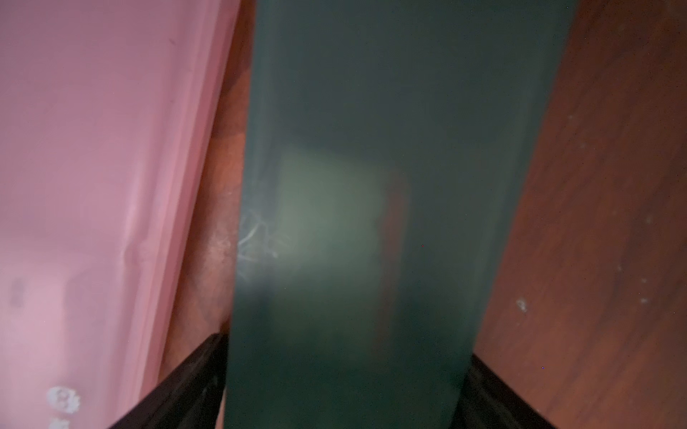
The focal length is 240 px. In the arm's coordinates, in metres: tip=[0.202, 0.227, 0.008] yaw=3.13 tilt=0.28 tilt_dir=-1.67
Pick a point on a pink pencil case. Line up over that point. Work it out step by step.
Pink pencil case: at (111, 70)
Where the gripper would land: (338, 350)
Gap right in the image ≈ -0.070 m
Gap up in the image ≈ 0.093 m
Image right, in the arm's axes = (cos(yaw), sin(yaw)) = (cos(3.13), sin(3.13)) = (-1.000, 0.012)
Image up, in the arm's axes = (-sin(yaw), cos(yaw)) = (-0.012, -1.000)
Move = gap right × image right + gap up × image up = -0.070 × (-1.000, 0.012) + 0.093 × (-0.012, -1.000) = (0.069, -0.094) m
Target = tip + move = (0.202, 0.227) + (0.069, -0.094) = (0.271, 0.133) m
Length of the move = √(0.069² + (-0.094)²) = 0.117 m
Lined up already (within 0.02 m)? 0.117 ≥ 0.02, so no
